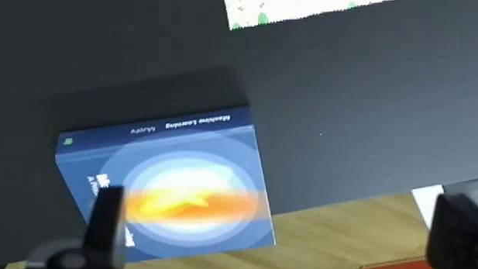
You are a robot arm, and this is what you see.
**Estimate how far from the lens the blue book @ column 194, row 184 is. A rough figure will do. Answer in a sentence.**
Its depth is about 694mm.

